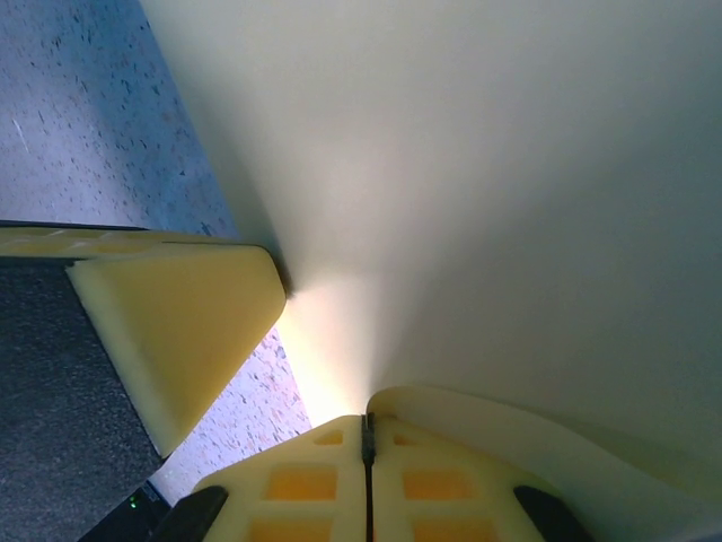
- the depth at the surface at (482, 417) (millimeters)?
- 71 mm
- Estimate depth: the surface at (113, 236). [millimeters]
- 94 mm
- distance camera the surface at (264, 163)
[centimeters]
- 8.8 cm
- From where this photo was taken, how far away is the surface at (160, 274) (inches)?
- 2.8 in
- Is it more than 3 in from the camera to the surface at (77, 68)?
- yes
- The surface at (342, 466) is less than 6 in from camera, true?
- yes
